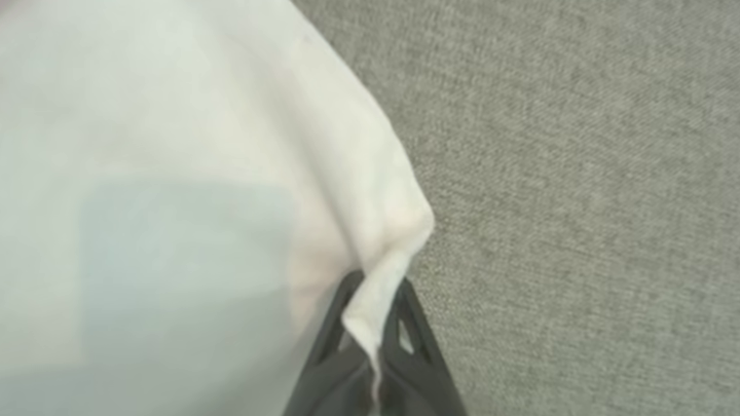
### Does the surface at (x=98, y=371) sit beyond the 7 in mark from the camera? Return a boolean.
False

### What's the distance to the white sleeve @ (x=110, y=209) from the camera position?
3.5 in.

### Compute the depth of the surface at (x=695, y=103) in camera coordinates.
4.9 in.

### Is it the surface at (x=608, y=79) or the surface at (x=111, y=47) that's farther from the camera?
The surface at (x=608, y=79).

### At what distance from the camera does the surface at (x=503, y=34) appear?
4.4 in.

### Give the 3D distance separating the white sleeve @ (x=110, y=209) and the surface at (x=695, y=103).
5.3 in.

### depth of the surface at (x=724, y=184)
4.9 in.

